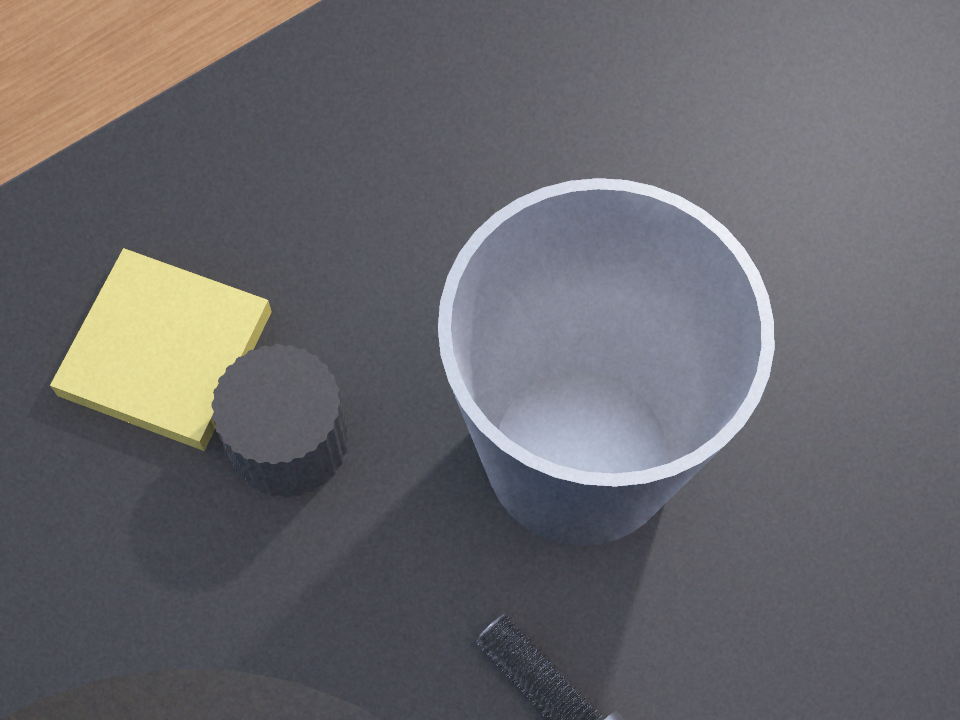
> Estimate the camera's range to the cap at 281,420. Report lengths in metres.
0.400
> At what distance from the camera does the tile at 159,347 appear (metres)?
0.431
> Tell me how far into the scene the cup at 602,352 sits, measured from the camera. Report lengths in metres.
0.423
> Would you say the bolt at 534,673 lies more than 0.6 m from where the camera is?
Nope
> Find the distance between point 854,361 and the camera. Report lengths in metres.
0.439
> point 159,421 or point 557,212 nearer to camera
point 557,212
> What's the distance from my viewpoint to point 514,469 (metres)?
0.345
> Is point 82,124 more distant from the camera than 0.5 m?
Yep
